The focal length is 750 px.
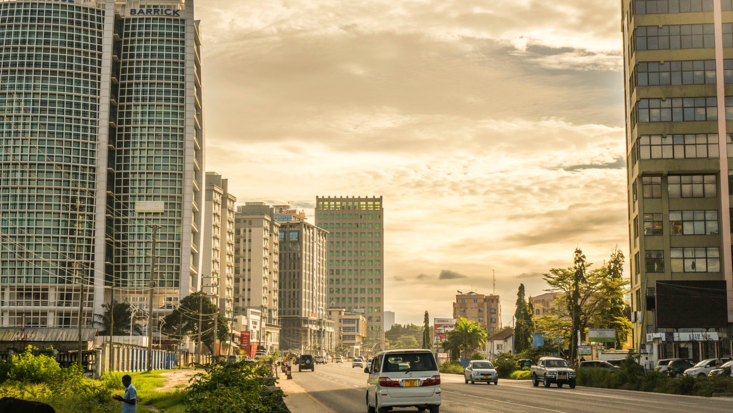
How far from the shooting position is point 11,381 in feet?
99.9

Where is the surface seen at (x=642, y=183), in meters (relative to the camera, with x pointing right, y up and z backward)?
(28.94, 2.40, -78.81)

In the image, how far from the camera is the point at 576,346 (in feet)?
254

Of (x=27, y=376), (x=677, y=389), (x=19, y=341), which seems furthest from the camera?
(x=19, y=341)

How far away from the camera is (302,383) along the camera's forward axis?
53344 mm

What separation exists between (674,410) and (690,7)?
213ft

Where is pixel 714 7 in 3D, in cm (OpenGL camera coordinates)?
(3624, 2067, -7825)

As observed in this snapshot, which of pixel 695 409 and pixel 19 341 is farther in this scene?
pixel 19 341

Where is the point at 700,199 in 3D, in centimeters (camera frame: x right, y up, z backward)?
(3475, 71, -7825)

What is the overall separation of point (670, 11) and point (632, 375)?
47.9 meters

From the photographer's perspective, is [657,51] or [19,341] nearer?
[19,341]

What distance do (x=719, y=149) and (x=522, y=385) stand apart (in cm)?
4049

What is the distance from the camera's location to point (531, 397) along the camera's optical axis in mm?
32500

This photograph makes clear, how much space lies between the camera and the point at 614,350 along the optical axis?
256 feet

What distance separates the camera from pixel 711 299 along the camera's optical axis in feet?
239

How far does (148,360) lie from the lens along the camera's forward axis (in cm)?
6131

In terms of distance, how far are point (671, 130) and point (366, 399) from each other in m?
62.1

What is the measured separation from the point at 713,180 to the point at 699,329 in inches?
635

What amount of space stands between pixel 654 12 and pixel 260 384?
2806 inches

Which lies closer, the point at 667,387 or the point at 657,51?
the point at 667,387

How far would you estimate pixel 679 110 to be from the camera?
255 feet

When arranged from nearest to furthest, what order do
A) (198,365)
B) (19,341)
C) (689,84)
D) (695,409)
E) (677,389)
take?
(198,365), (695,409), (677,389), (19,341), (689,84)

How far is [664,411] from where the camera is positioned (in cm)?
2492
